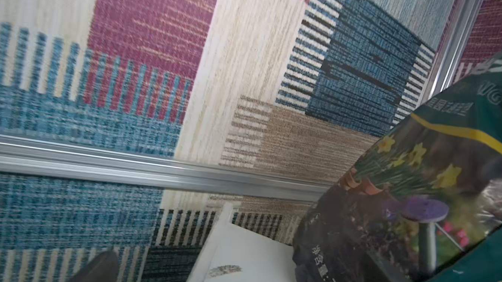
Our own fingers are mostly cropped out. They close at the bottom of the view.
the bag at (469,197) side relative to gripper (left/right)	right
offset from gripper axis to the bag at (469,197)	15.7 centimetres to the right; 3.2 centimetres down
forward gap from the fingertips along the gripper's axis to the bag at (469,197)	7.3 centimetres
